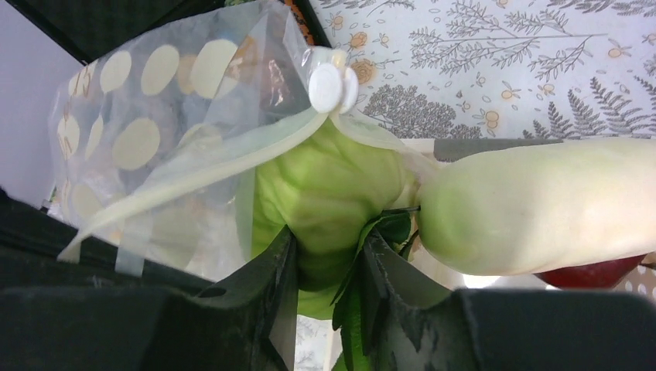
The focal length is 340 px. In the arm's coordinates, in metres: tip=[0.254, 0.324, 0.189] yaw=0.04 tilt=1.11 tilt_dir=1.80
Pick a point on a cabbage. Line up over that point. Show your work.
Cabbage: at (329, 185)
Where the gripper would land: (329, 230)
Error right in the image: about 0.013 m
Error up in the image: about 0.013 m
Image right, in the arm's axes = (cos(yaw), sin(yaw)) = (cos(0.04), sin(0.04)) = (0.999, 0.040)
Image up, in the arm's axes = (-sin(yaw), cos(yaw)) = (-0.040, 0.999)
Move = error right * image right + error up * image up = 0.013 * (0.999, 0.040) + 0.013 * (-0.040, 0.999) = (0.012, 0.014) m
Target = tip + move = (0.254, 0.324) + (0.012, 0.014) = (0.266, 0.338) m
Distance to move = sqrt(0.012^2 + 0.014^2) = 0.018 m
Lined up before moving (within 0.02 m)? 0.018 < 0.02, so yes
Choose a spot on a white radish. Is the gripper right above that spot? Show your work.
White radish: at (534, 209)
Where the gripper would land: (329, 230)
Error right in the image: about 0.080 m
Error up in the image: about 0.005 m
Image right, in the arm's axes = (cos(yaw), sin(yaw)) = (cos(0.04), sin(0.04)) = (0.999, 0.040)
Image up, in the arm's axes = (-sin(yaw), cos(yaw)) = (-0.040, 0.999)
Move = error right * image right + error up * image up = 0.080 * (0.999, 0.040) + 0.005 * (-0.040, 0.999) = (0.080, 0.008) m
Target = tip + move = (0.254, 0.324) + (0.080, 0.008) = (0.334, 0.332) m
Distance to move = sqrt(0.080^2 + 0.008^2) = 0.080 m
Lined up (within 0.02 m)? 0.080 >= 0.02, so no
